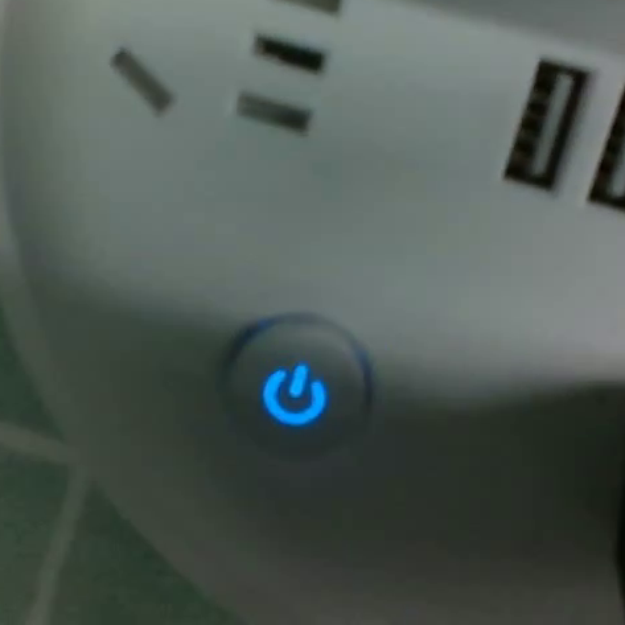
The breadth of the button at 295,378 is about 15 millimeters.
